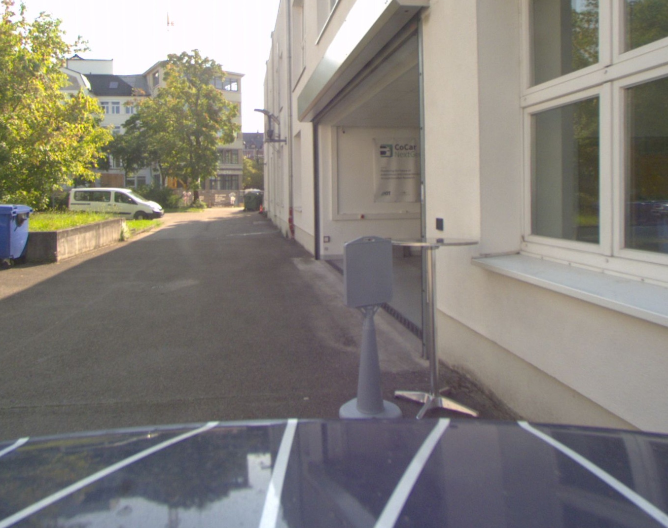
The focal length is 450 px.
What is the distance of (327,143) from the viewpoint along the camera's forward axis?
1001cm

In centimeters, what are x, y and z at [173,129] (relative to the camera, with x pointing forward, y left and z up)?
(4124, 1578, 1308)

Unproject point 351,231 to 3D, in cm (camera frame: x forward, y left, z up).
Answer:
(1043, -36, 79)

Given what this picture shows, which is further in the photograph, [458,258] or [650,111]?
[458,258]

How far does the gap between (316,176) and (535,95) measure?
7404mm

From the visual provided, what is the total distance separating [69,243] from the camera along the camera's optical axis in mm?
10316

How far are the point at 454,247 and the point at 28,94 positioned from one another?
13011 mm

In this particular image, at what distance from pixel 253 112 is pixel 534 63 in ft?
41.1

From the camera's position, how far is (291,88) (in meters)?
13.9

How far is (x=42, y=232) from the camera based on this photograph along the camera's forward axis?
33.5 ft

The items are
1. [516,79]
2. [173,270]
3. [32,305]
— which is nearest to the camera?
[516,79]

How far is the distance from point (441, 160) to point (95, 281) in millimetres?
7464

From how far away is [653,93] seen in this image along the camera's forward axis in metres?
2.15

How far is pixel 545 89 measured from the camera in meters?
3.20

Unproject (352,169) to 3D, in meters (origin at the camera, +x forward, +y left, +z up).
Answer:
(10.22, -0.40, 2.18)

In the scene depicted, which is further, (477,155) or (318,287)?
(318,287)

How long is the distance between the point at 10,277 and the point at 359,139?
793 centimetres

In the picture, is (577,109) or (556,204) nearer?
(577,109)

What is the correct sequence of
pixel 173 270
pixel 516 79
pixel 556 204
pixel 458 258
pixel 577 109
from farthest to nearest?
pixel 173 270
pixel 458 258
pixel 556 204
pixel 516 79
pixel 577 109

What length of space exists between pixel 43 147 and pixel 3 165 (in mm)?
1311

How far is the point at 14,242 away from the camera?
8773 millimetres

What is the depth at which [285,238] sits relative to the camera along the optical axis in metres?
16.1

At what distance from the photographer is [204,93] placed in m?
38.5
